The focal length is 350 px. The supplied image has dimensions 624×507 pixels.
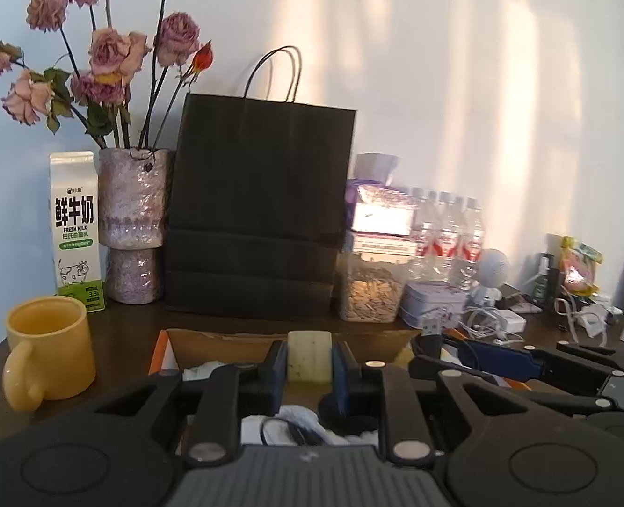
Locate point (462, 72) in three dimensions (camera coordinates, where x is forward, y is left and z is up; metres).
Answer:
(0.602, -0.308, 0.373)

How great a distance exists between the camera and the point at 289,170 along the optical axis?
1.607ft

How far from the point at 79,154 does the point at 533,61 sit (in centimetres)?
93.7

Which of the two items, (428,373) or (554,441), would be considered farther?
(428,373)

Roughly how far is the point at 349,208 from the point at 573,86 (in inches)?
29.49

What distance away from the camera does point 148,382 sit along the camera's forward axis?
8.4 cm

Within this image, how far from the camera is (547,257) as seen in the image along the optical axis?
2.363 feet

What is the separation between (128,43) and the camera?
32.4 centimetres

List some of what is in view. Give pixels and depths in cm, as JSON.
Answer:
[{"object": "pale yellow eraser", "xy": [309, 359], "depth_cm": 13.6}, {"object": "yellow mug", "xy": [49, 350], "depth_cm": 24.5}, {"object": "open cardboard box", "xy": [220, 343], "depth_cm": 32.5}, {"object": "milk carton", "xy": [77, 230], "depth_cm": 40.7}, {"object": "black paper bag", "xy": [262, 214], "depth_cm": 49.9}]

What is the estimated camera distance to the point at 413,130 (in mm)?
618

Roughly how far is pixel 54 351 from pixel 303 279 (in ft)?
1.184

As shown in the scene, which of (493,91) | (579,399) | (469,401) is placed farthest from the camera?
(493,91)

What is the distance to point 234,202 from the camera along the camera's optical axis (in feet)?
1.609

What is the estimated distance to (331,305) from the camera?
0.591 m

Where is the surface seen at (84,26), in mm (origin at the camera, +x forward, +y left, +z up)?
(452, 428, 435)

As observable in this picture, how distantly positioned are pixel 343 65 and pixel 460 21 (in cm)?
29.7

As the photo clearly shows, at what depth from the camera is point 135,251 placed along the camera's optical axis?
48.4 centimetres
